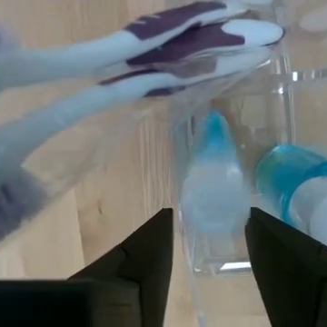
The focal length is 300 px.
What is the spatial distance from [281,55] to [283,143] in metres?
0.05

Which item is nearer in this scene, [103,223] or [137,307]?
[137,307]

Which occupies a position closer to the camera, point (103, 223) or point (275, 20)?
point (275, 20)

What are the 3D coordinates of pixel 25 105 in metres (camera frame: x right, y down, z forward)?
(-0.085, -0.036, 0.186)

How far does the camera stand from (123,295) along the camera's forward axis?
49mm

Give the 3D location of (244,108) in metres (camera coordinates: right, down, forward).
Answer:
(0.049, -0.033, 0.173)

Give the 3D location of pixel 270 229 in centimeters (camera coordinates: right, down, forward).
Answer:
(3.1, 1.9, 8.2)

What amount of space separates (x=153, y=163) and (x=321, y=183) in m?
0.10

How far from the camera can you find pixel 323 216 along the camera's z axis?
95 millimetres

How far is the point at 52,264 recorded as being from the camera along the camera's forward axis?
211 mm

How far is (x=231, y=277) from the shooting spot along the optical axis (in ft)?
0.65

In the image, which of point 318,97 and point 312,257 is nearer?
point 312,257

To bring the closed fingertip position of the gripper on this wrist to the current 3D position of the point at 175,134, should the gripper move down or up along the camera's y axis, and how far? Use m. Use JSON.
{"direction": "up", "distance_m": 0.038}

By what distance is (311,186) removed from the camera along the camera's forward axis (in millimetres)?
107

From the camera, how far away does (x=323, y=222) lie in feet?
0.31

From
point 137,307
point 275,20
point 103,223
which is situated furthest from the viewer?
point 103,223

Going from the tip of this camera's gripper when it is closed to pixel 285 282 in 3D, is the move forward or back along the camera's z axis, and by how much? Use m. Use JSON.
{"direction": "back", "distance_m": 0.038}

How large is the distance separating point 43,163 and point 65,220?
0.04 m

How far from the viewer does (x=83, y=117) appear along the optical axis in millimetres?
185

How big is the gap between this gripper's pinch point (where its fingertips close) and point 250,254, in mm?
21

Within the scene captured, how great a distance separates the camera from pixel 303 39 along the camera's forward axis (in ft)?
0.53

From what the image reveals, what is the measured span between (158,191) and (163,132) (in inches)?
1.51

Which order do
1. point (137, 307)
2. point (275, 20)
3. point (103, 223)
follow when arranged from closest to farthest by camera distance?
1. point (137, 307)
2. point (275, 20)
3. point (103, 223)

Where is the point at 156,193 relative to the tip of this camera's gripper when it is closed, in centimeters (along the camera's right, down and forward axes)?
(-2.1, 0.0, 8.3)

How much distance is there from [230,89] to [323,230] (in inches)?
4.03

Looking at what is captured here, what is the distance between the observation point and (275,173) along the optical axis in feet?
0.45

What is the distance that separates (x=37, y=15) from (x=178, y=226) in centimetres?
15.5
